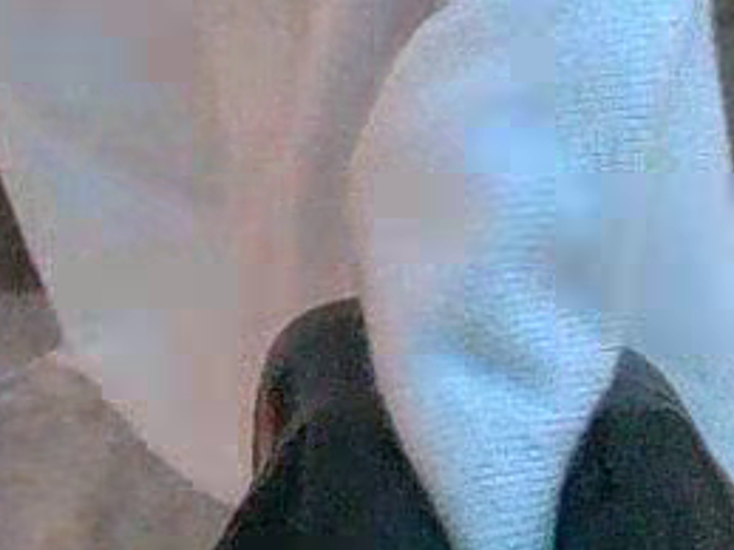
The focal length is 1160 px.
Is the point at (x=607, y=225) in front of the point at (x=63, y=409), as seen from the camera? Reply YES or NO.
YES.
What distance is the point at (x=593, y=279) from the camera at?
68 millimeters.
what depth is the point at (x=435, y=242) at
67 millimeters.
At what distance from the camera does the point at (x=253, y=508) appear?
66 millimeters.
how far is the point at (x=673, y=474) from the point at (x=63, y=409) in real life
962 millimeters.
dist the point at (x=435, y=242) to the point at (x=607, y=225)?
10 millimeters.
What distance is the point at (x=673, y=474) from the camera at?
64 millimeters.
